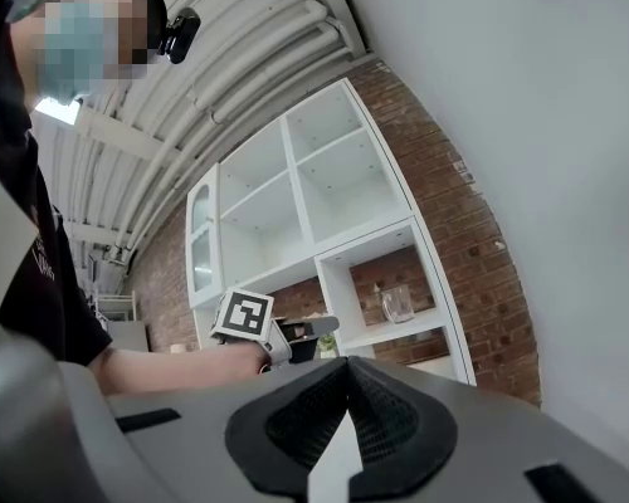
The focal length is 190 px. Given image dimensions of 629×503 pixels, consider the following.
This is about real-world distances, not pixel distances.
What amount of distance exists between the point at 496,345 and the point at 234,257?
1103 millimetres

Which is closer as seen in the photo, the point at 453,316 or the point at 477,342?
the point at 453,316

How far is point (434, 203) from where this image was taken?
0.66m

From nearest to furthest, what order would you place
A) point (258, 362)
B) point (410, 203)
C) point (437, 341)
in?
point (258, 362) → point (410, 203) → point (437, 341)

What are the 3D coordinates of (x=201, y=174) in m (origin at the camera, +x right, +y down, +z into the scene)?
(-1.121, -0.760, 1.736)

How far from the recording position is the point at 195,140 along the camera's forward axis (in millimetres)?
1317

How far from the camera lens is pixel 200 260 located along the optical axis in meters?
0.83

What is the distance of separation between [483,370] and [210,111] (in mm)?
2158

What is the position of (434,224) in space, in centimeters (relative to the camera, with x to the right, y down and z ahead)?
(46.5, -11.3, 64.9)

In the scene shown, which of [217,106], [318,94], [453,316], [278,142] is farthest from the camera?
[217,106]

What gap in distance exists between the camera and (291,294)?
94.0 centimetres

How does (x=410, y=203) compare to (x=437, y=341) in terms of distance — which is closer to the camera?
(x=410, y=203)

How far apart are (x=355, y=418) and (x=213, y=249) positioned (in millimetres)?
826

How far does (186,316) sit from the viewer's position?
58.83 inches

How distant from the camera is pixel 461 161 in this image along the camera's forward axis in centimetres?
62.1

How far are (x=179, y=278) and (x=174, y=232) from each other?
56.1cm

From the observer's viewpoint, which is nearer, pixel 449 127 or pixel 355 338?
pixel 355 338

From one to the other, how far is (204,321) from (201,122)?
143.9 cm

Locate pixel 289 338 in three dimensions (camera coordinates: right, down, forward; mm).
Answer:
(-39, 128, 266)

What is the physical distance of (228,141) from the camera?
58.80 inches

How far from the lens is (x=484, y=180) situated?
51.2 centimetres

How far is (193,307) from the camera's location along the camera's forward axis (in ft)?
2.70

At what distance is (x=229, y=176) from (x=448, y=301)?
1086mm
